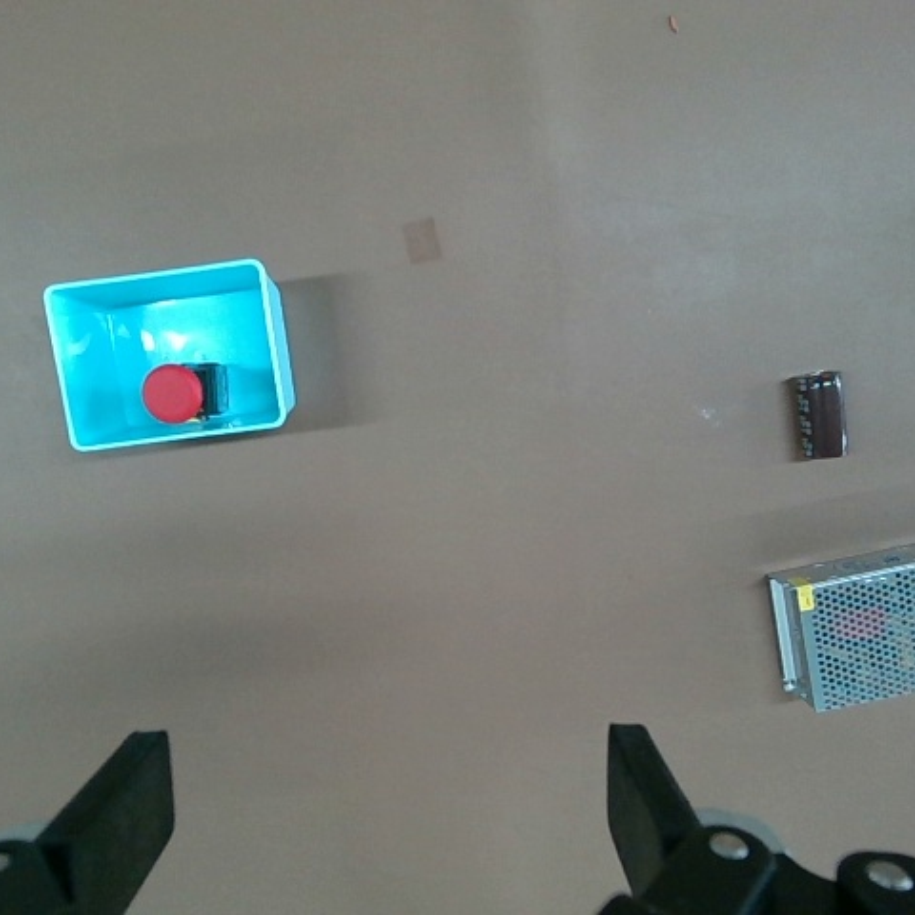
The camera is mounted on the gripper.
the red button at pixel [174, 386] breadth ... 37 millimetres
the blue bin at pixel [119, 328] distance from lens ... 544 millimetres
